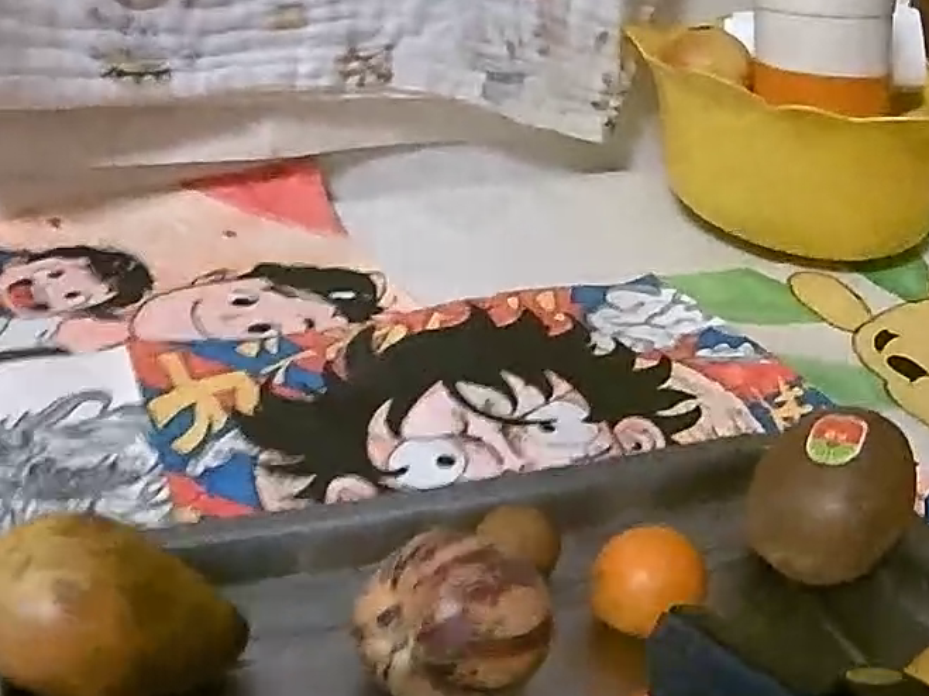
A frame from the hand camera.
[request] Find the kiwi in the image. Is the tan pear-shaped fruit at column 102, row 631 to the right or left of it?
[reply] left
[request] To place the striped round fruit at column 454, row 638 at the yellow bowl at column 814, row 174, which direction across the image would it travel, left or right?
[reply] right
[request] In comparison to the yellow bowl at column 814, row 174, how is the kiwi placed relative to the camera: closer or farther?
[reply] closer
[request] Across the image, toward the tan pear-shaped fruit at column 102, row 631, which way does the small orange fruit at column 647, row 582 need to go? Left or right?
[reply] left
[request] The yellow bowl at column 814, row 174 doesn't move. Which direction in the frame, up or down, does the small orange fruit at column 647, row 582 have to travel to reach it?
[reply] up
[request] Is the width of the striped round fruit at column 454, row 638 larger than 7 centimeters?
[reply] no
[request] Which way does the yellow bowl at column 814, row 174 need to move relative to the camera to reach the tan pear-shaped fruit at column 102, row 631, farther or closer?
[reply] closer
